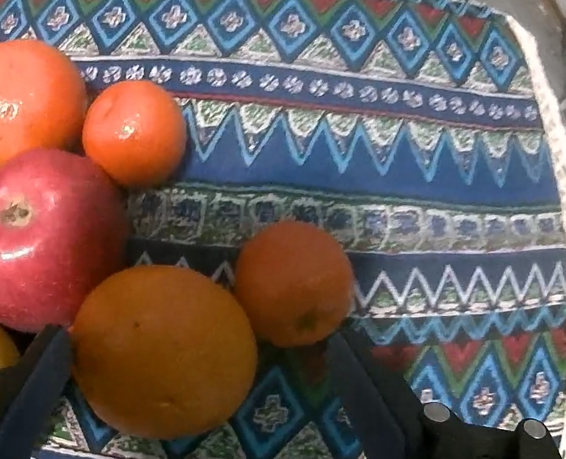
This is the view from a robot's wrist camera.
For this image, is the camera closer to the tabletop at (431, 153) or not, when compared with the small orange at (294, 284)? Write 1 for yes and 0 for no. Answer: 0
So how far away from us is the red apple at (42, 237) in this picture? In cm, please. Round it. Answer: The red apple at (42, 237) appears at a camera distance of 10 centimetres.
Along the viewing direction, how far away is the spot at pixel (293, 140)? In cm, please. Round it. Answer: The estimated depth of the spot at pixel (293, 140) from the camera is 19 centimetres.
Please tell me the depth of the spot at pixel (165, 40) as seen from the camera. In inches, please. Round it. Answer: Along the camera's viewing axis, the spot at pixel (165, 40) is 8 inches out.
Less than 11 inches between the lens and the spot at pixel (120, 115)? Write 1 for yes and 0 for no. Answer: 1
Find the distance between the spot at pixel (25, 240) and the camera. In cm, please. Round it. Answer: The distance from the camera to the spot at pixel (25, 240) is 10 centimetres.
